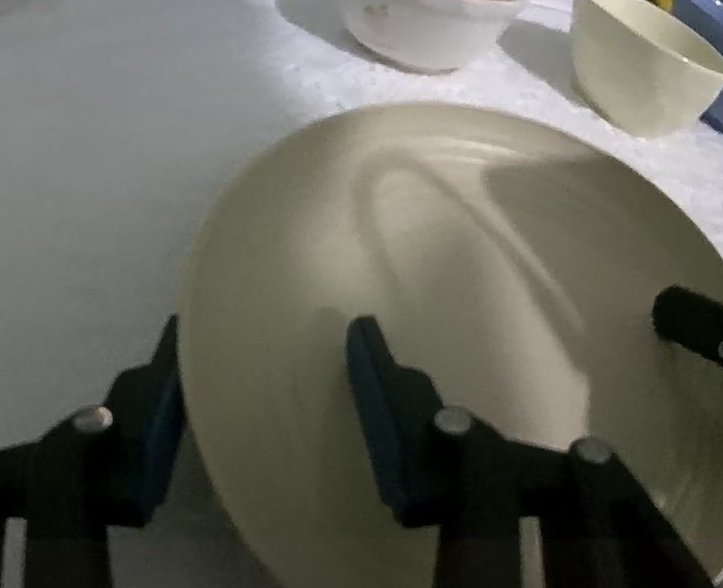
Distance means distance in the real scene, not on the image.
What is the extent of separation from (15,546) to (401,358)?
0.116 m

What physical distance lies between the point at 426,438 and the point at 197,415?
4.3 centimetres

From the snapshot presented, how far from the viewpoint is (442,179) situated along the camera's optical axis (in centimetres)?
18.0

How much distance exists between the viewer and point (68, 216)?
14.2 centimetres

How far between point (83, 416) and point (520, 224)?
159 mm

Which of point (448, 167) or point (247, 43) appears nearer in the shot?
point (448, 167)

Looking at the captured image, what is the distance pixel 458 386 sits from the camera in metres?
0.135

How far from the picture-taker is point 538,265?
0.556ft

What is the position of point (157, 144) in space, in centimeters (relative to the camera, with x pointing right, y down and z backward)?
(-8.0, -5.8, -17.1)

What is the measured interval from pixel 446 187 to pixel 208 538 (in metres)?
0.143

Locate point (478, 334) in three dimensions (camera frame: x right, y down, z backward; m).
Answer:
(0.037, 0.013, -0.148)

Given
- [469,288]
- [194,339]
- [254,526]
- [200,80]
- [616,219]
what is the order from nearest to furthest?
[254,526] → [194,339] → [469,288] → [616,219] → [200,80]

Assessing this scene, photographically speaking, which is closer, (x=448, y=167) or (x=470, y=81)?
(x=448, y=167)

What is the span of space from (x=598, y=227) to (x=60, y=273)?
19.8 centimetres

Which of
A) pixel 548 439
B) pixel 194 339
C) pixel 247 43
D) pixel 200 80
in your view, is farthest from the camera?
pixel 247 43

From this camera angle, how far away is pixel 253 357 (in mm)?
115

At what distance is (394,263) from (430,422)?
0.263ft

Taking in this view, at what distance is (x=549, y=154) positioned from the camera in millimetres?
185

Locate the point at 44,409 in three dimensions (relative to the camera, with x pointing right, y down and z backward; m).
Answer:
(-0.082, 0.035, -0.106)

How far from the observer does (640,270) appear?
169mm

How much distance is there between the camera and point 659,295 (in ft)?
0.505

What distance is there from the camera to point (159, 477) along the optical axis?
7.7 cm

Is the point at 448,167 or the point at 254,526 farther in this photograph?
the point at 448,167
